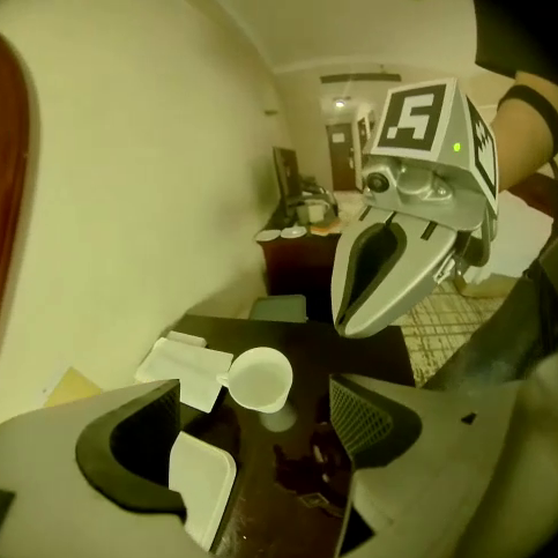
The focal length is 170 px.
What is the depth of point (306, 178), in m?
2.31
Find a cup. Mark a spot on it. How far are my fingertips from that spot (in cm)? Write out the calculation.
Where the fingertips would meet: at (267, 372), depth ≈ 11.0 cm
Cup: at (260, 380), depth ≈ 21.6 cm
Forward = object depth − fingertip depth = 21.6 − 11.0 = 10.6 cm
Right of the fingertips ≈ -0.1 cm
Down from the fingertips ≈ 6.4 cm
Straight-line distance = √(forward² + right² + down²) = √(10.6² + (-0.1)² + 6.4²) = 12.4 cm
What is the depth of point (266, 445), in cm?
20.9
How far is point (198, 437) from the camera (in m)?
0.23
